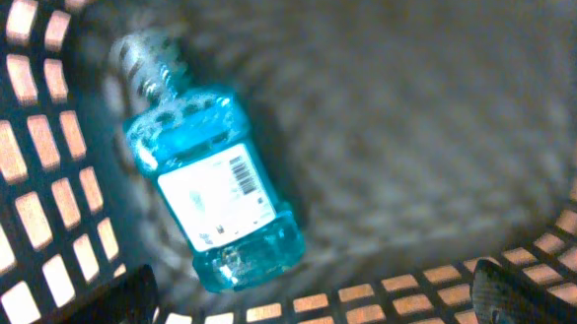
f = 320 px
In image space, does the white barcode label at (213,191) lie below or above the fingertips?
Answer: In the picture, the white barcode label at (213,191) is above the fingertips.
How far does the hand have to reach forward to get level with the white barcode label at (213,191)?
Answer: The white barcode label at (213,191) is 10.5 centimetres ahead.
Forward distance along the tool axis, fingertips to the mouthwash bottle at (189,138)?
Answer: Still 11.6 centimetres.
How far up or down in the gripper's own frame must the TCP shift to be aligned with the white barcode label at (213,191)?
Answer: For the arm to point straight at the white barcode label at (213,191), its up/down shift in the gripper's own frame is 3.2 centimetres down.
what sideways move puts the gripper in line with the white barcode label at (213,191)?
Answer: Roughly 6.5 centimetres left for the white barcode label at (213,191).
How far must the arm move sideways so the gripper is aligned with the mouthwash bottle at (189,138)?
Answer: That's 7.9 centimetres left.
